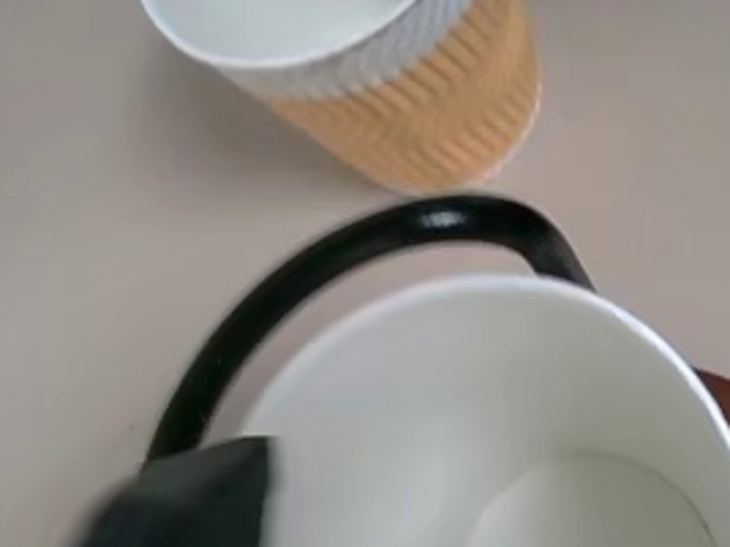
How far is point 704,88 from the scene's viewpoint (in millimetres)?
256

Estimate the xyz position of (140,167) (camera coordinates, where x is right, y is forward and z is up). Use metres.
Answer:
(-0.061, 0.306, 0.029)

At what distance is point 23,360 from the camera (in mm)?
301

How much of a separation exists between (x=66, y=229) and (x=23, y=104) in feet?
0.146

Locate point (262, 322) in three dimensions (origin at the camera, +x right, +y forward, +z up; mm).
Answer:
(-13, 145, -7)

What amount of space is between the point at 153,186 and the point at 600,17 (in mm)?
127

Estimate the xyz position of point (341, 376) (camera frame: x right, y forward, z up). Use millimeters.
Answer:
(-3, 159, -16)

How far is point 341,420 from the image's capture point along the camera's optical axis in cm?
16.6

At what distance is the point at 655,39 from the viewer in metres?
0.264

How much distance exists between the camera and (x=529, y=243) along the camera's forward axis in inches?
5.71

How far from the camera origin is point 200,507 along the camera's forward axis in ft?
0.271

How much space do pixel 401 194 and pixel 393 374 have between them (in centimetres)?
11.8

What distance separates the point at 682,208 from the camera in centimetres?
24.9

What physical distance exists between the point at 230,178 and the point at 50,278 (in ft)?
0.194

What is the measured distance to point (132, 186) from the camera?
30.5cm

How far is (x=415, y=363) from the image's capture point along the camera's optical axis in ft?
0.544
